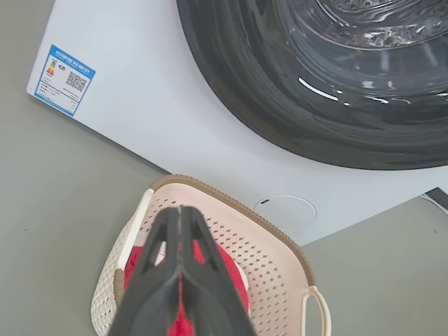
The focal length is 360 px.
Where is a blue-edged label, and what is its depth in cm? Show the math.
Pixel: (66, 76)
Opposite edges: (43, 70), (85, 93)
Size in pixels = sqrt((85 - 43)^2 + (93 - 70)^2) = 48 px
Physical size: about 6.8 cm
Depth = focal length * physical size / size in pixels = 360 * 6.8 / 48 = 51.0 cm
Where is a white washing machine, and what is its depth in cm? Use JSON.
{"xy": [324, 56], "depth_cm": 43.1}
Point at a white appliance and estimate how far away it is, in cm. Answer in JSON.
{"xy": [115, 56], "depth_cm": 48.2}
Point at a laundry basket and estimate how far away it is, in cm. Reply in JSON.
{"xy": [269, 256], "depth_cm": 56.6}
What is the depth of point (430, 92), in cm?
42.3
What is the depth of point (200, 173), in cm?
63.0
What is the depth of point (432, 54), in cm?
42.5
